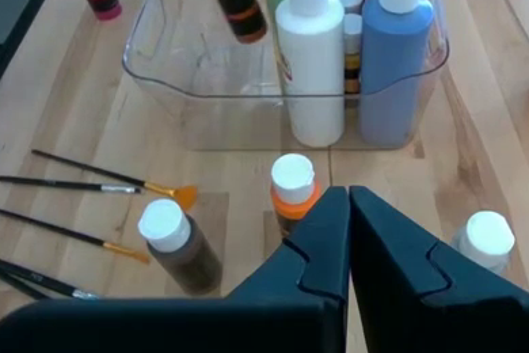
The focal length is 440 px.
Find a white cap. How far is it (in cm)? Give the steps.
Location: (163, 224)
Opposite edges: (146, 207), (184, 244)
Size in pixels = √((184 − 146)² + (244 − 207)²) = 53 px
Physical size ≈ 3.2 cm
Distance = focal length × physical size ÷ size in pixels = 440 × 3.2 ÷ 53 = 26.6 cm
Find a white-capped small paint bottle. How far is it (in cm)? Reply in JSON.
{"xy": [483, 240], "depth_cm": 24.4}
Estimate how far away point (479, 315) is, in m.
0.04
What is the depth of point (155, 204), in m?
0.27
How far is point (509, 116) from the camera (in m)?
0.42
